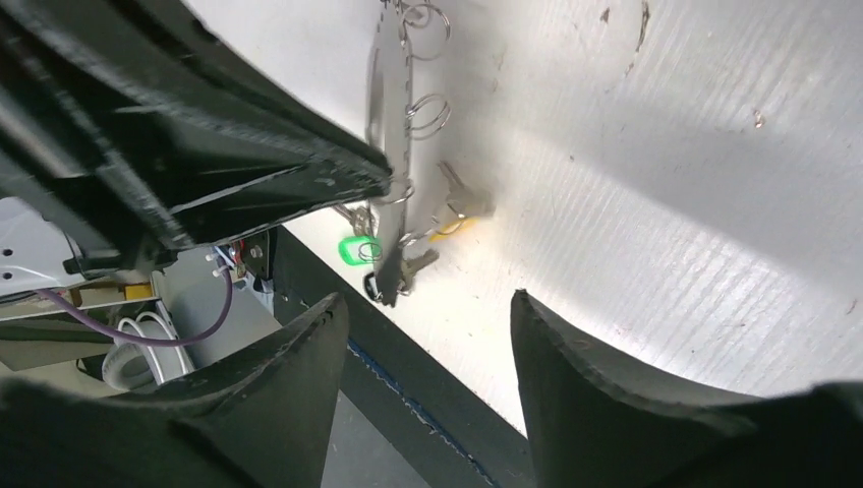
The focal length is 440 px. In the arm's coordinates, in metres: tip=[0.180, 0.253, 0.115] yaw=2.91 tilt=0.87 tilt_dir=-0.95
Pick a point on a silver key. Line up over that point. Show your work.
Silver key: pixel (414, 264)
Spot straight below the gripper: (564, 231)
Error right in the picture ≈ -0.105 m
Error up in the picture ≈ -0.046 m
Picture right, in the arm's axes = (cos(yaw), sin(yaw)) = (cos(2.91), sin(2.91)) = (-0.973, 0.230)
Picture up, in the arm's axes = (-sin(yaw), cos(yaw)) = (-0.230, -0.973)
Move = error right · picture right + error up · picture up = -0.105 · (-0.973, 0.230) + (-0.046) · (-0.230, -0.973) = (0.113, 0.021) m
New position = tip + move = (0.180, 0.253) + (0.113, 0.021) = (0.293, 0.274) m
Distance to move = √(0.113² + 0.021²) = 0.115 m
Already lined up (within 0.02 m)? 0.115 ≥ 0.02, so no
